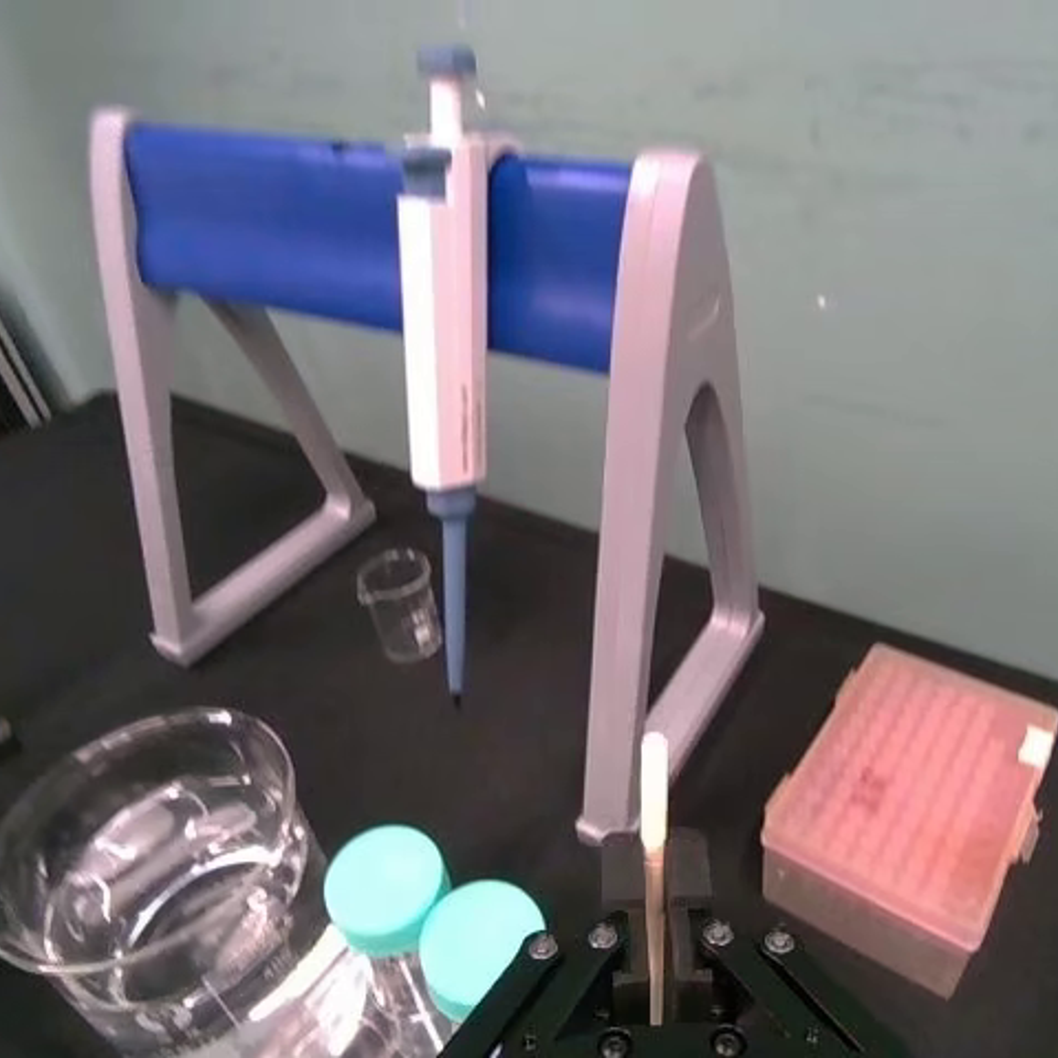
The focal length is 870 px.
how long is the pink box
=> 5.0 inches
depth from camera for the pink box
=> 13.3 inches
